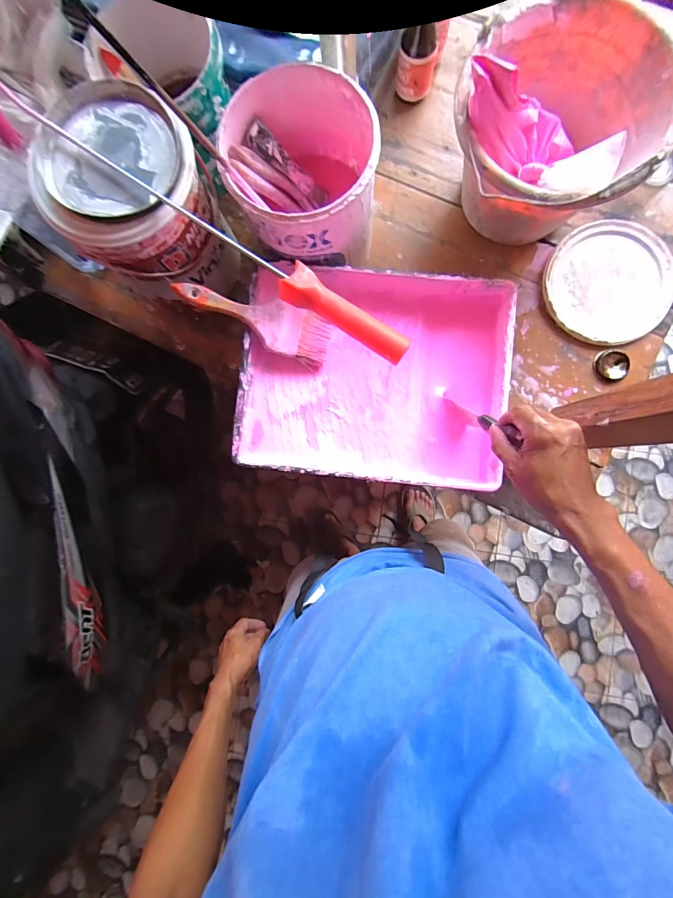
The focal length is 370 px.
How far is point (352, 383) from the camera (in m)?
0.485
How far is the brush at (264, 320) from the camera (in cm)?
49.3
